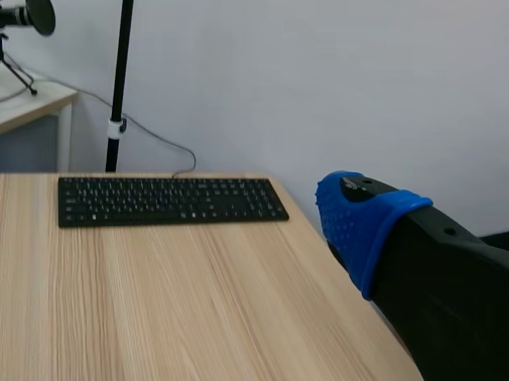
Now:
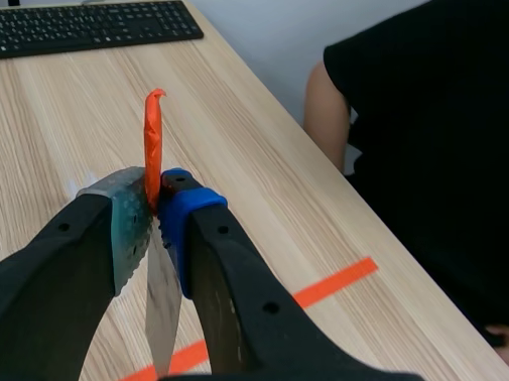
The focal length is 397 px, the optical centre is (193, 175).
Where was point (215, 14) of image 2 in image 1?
[299, 193]
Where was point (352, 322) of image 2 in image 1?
out of view
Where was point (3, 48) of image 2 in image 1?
[94, 217]
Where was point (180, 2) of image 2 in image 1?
[267, 181]
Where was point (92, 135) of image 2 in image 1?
[166, 326]
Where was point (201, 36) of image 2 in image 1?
[286, 219]
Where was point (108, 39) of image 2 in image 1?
[194, 215]
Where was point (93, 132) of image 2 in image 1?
[167, 322]
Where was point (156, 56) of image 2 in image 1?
[239, 237]
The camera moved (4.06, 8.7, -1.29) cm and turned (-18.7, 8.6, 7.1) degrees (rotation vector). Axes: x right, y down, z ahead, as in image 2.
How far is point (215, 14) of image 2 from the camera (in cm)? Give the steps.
In image 1: (299, 193)
Lens distortion: small
With the camera's turn undone = (299, 193) rotated by (18.7, -8.6, -7.1) degrees = (233, 52)
Disparity in y = 52 − 14 = 38 px
Pixels from centre = 52 − 175 = -123 px
Depth = (focal length × move down − pixels from centre × move ahead) ÷ disparity = (397 × 8.7 − (-123) × (-1.29)) ÷ 38 = (3453.9 − 158.67) ÷ 38 = 3295.23 ÷ 38 = 86.7 cm
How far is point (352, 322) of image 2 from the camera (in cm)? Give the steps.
In image 1: out of view, so can't triangulate
Depth ≈ 45.5 cm
